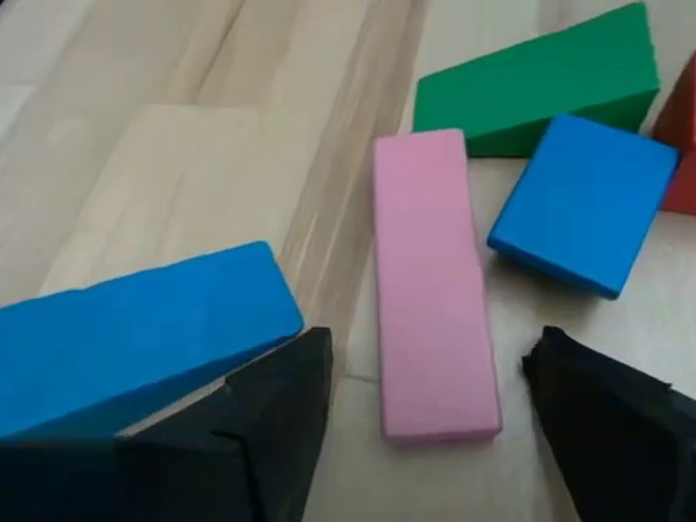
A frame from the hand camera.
[request] Going from the top of the image toward the bottom, which do you get to later: the long blue block at pixel column 99, row 350 or the green bar?
[reply] The long blue block
[request] Which direction, right or left, should a viewer glance to move from the long blue block at pixel column 99, row 350 over to the green bar in this picture?
[reply] Right
[request] Tapping the green bar on its right edge sends it which way, toward the centre or away from the centre of the image?
[reply] Toward the centre
[request] Is a leftward move in the image the correct choice for getting from the long blue block at pixel column 99, row 350 to the long pink block at pixel column 441, row 406?
[reply] No
